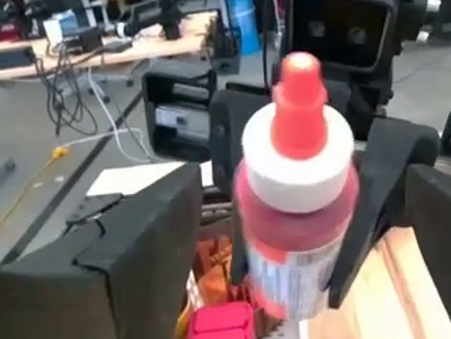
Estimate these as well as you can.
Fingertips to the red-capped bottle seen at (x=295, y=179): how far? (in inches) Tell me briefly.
The red-capped bottle seen at (x=295, y=179) is located 0.2 in from the end effector's fingertips.
